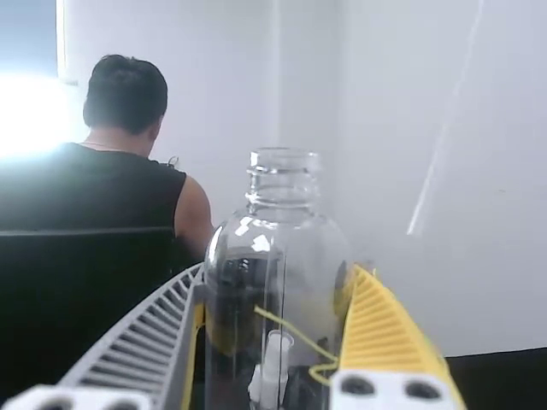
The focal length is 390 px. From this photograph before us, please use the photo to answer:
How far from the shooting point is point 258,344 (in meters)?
0.109

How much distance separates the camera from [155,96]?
2.729ft

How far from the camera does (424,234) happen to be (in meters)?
1.098

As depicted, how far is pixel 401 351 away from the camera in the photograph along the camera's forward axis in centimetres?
8.9

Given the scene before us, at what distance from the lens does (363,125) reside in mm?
1278

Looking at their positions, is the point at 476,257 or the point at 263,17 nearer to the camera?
the point at 476,257

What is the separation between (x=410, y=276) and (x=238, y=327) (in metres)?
1.133

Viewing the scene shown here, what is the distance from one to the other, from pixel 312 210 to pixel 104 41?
2.057 meters

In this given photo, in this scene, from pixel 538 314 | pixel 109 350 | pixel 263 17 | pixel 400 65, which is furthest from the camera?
pixel 263 17

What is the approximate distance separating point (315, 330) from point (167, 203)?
639 millimetres

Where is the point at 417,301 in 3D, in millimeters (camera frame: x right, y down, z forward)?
(443, 295, 1126)

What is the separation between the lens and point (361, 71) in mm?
1279

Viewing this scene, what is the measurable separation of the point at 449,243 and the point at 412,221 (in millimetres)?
123

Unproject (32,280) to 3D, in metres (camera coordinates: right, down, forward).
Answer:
(-0.345, 0.120, 0.581)

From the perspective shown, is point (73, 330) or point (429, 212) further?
point (429, 212)

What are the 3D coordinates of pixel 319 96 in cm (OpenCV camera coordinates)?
(20.5, -38.5, 144.3)

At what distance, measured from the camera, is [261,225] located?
110 mm

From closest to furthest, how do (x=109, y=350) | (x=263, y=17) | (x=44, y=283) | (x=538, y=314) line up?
1. (x=109, y=350)
2. (x=44, y=283)
3. (x=538, y=314)
4. (x=263, y=17)

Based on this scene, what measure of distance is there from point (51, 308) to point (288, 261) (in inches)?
23.70

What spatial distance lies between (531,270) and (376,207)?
0.460m

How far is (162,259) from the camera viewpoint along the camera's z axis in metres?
0.655

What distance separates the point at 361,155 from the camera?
1284 mm
